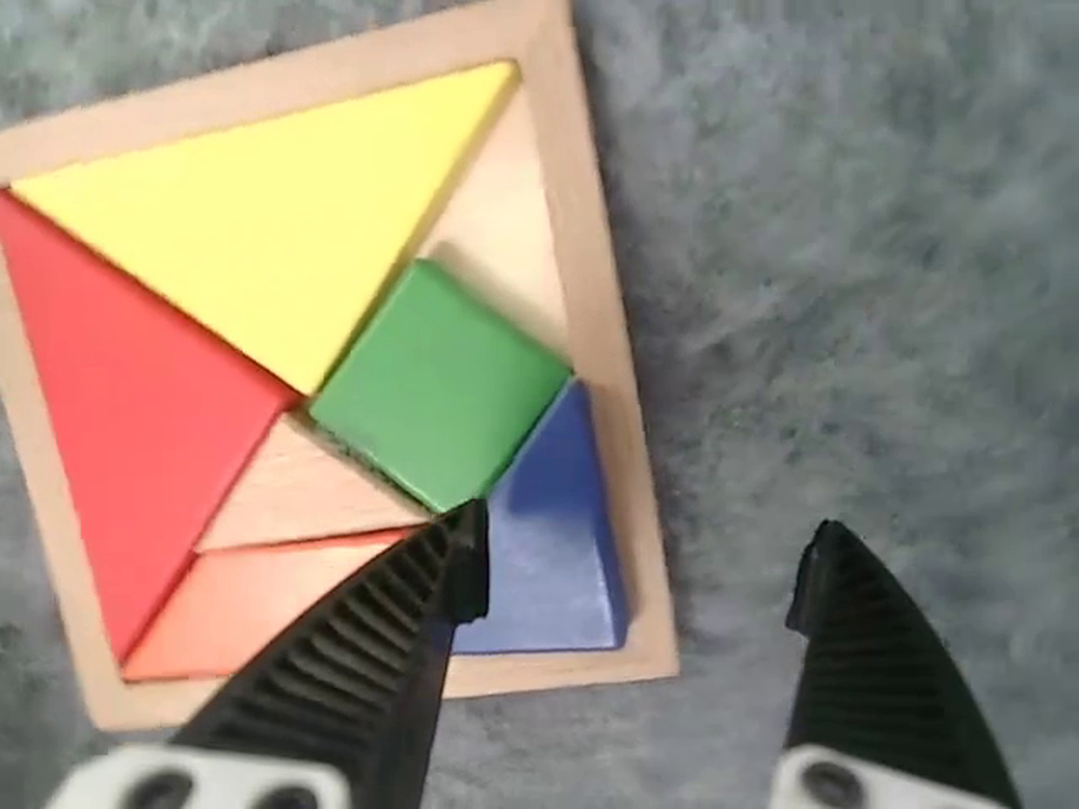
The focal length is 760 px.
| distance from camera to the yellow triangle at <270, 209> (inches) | 5.3 |
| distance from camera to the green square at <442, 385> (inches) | 5.3 |
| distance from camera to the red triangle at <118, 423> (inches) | 5.7 |
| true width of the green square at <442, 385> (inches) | 1.4 |
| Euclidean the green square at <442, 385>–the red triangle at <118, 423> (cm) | 6.3 |
